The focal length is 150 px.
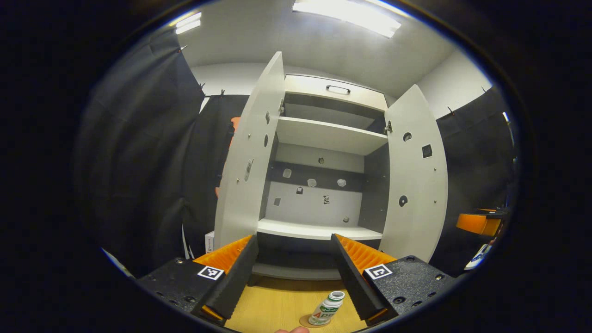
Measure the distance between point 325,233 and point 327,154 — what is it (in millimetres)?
473

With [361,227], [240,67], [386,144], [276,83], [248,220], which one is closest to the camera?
[248,220]

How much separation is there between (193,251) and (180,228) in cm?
23.9

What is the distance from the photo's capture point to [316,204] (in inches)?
28.66

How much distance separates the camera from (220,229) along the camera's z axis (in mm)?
187

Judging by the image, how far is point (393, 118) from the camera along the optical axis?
0.479 metres

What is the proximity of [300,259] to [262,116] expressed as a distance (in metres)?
0.664

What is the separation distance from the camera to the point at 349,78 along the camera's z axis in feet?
5.642

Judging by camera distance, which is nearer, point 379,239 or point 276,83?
point 276,83

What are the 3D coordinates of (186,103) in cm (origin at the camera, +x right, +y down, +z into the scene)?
(-78.4, -53.7, 75.2)

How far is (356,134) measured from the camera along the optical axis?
55.5 centimetres

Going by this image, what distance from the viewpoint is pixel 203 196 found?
2.936 feet

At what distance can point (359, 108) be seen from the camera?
1.920 feet

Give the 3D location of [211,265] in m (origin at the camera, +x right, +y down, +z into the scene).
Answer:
(-0.063, 0.083, 0.075)

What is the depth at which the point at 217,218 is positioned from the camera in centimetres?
19.1

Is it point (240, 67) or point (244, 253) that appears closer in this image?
point (244, 253)

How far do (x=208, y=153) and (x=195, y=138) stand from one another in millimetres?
181

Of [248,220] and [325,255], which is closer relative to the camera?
[248,220]

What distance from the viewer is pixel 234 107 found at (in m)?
1.052

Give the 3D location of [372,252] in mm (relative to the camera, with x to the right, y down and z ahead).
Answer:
(63, 78, 91)

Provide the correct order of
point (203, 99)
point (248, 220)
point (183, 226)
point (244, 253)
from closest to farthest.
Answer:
point (244, 253) < point (248, 220) < point (183, 226) < point (203, 99)

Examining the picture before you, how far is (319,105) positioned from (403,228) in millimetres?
659

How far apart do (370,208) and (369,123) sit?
0.496 meters
